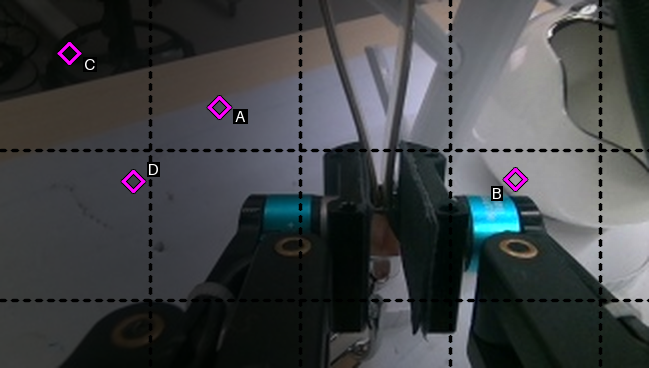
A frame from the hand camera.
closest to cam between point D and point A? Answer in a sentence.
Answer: Of point D and point A, the camera is closer to point D.
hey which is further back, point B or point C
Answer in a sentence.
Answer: Of point B and point C, the more remote from the camera is point C.
